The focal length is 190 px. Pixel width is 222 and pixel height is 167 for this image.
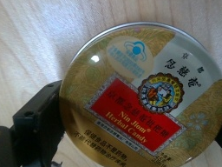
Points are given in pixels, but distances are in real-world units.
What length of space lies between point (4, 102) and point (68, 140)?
42 mm

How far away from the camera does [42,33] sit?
89 mm

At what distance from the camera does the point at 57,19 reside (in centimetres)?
8.6

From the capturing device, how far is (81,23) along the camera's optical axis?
3.40 inches

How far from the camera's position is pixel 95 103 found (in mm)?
72

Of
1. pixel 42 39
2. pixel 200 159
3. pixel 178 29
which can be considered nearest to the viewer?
pixel 178 29

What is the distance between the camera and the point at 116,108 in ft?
0.236

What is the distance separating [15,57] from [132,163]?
76 mm

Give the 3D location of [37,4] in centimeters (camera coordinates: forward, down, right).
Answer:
(8.4, -3.5, -3.2)

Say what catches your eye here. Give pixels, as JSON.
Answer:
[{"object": "candy tin", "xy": [142, 97]}]

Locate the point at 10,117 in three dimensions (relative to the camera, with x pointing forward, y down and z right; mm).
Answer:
(111, 20, -58)

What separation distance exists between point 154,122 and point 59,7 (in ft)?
0.210

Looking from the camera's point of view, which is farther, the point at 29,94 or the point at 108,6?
the point at 29,94

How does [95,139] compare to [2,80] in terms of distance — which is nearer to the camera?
[95,139]

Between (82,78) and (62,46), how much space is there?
0.030m

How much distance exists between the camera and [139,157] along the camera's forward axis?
0.079 meters

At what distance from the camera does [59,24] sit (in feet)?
0.286

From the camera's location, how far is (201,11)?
3.15 inches
